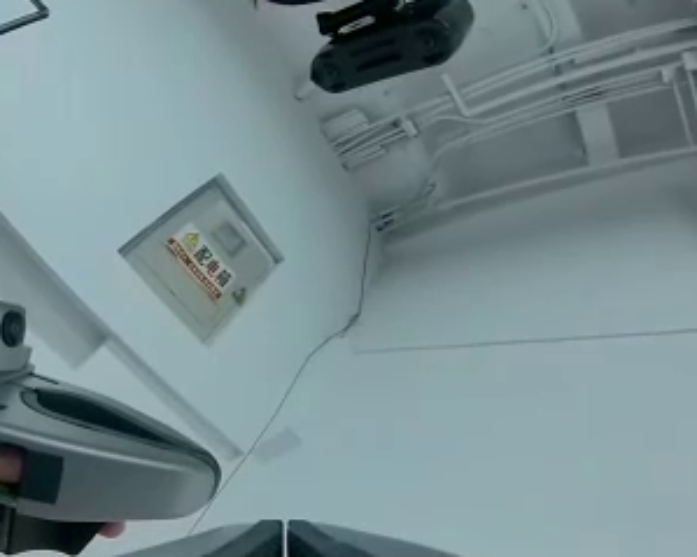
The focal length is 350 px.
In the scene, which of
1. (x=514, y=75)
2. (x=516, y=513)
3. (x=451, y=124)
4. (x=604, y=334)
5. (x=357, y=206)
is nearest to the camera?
(x=516, y=513)

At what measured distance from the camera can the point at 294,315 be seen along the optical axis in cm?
158.6

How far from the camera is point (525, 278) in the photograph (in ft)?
4.777

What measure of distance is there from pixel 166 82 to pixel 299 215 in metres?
0.853

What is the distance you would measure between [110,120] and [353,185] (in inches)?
54.78

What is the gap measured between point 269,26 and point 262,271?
58.16 inches

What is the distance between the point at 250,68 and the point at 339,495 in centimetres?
199.2

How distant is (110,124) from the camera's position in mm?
1091

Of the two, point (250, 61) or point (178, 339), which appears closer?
point (178, 339)

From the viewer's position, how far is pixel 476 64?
1.663 meters

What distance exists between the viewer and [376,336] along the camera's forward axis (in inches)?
64.41

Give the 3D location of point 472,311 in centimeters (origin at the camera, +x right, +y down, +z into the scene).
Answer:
(51.4, 12.5, 145.9)

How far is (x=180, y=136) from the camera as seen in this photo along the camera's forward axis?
51.94 inches

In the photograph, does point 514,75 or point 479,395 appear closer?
point 479,395

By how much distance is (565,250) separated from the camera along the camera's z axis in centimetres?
147.1

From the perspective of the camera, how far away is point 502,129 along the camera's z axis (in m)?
1.743

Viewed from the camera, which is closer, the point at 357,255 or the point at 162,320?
the point at 162,320

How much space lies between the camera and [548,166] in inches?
71.00

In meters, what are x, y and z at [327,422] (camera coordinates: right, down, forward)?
(-0.073, 0.568, 1.313)

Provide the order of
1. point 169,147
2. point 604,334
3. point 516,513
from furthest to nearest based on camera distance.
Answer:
point 169,147, point 604,334, point 516,513

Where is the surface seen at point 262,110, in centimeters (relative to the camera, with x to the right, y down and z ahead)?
(-40.8, -85.9, 171.1)

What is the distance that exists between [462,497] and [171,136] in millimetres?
1600

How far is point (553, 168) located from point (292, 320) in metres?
1.538
